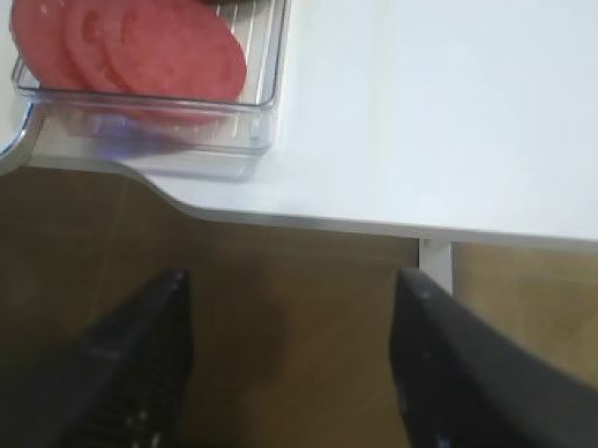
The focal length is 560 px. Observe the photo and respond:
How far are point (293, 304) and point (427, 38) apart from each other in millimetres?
819

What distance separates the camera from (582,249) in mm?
301

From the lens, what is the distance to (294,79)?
1.100 feet

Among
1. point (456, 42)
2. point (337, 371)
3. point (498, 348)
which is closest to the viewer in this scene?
point (498, 348)

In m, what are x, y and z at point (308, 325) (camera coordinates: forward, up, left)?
(1.097, -0.194, -0.019)

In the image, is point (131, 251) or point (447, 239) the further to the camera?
point (131, 251)

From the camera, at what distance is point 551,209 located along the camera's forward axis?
11.87 inches

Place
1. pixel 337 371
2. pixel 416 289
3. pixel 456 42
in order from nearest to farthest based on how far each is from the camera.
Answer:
1. pixel 416 289
2. pixel 456 42
3. pixel 337 371

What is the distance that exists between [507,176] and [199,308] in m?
0.88

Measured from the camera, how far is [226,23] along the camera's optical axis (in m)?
0.33

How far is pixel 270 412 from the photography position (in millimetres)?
1040

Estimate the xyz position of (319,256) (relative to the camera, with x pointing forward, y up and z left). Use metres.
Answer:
(1.142, -0.066, -0.041)

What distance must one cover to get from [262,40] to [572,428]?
1.040 feet

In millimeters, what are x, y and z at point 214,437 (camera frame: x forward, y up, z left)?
(1023, -376, 150)

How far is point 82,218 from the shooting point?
1.16m

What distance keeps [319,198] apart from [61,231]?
3.218 feet

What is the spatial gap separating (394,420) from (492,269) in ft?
1.18

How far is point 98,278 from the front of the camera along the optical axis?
111.4 cm

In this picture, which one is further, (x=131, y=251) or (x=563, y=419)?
(x=131, y=251)

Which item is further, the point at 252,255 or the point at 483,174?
the point at 252,255

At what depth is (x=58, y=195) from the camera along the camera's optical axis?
1184 millimetres

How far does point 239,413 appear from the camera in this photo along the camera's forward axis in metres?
1.04

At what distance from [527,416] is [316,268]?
1.07 metres
